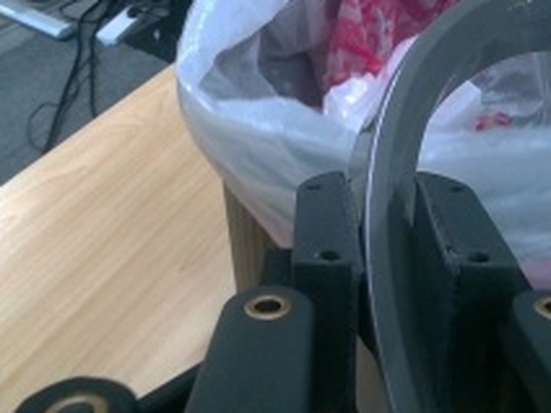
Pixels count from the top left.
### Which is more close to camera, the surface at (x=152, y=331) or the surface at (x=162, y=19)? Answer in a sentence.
Weighing the surface at (x=152, y=331) against the surface at (x=162, y=19) for camera distance, the nearer is the surface at (x=152, y=331).

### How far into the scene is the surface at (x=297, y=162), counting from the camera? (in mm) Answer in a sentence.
The camera is separated from the surface at (x=297, y=162) by 203 mm.

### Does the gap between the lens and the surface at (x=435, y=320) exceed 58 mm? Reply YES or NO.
YES

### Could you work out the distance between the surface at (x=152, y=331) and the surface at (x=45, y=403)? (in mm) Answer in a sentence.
The estimated distance from the surface at (x=45, y=403) to the surface at (x=152, y=331) is 427 mm.

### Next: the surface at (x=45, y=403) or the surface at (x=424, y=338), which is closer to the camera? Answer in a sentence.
Between the surface at (x=424, y=338) and the surface at (x=45, y=403), the nearer to the camera turns out to be the surface at (x=45, y=403).

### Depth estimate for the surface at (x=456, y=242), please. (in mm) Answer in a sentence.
The surface at (x=456, y=242) has a depth from the camera of 77 mm.

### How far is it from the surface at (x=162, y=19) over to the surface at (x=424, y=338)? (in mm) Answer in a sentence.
Measured in 3D, the distance from the surface at (x=162, y=19) to the surface at (x=424, y=338) is 2038 mm.

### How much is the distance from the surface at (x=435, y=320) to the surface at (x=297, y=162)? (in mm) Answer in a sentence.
A string stretched from the surface at (x=435, y=320) to the surface at (x=297, y=162) would measure 127 mm.

